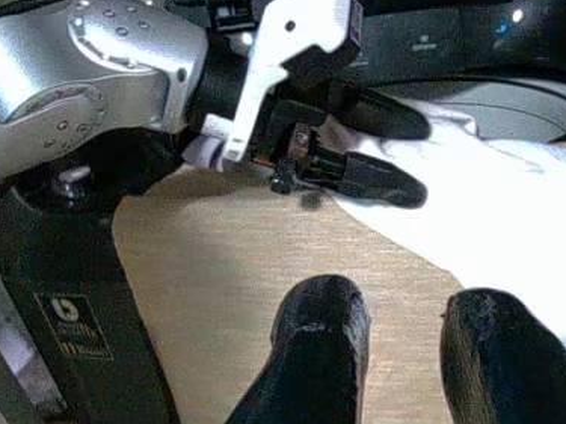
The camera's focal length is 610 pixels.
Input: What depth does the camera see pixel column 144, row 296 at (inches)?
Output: Roughly 16.3 in.
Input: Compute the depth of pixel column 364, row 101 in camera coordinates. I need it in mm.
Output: About 350 mm from the camera.
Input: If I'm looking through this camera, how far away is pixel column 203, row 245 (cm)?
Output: Somewhere near 38.4 cm.
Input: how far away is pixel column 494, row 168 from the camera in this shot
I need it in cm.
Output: Its depth is about 34.0 cm.
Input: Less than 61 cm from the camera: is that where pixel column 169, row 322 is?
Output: Yes
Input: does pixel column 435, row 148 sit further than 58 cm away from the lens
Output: No
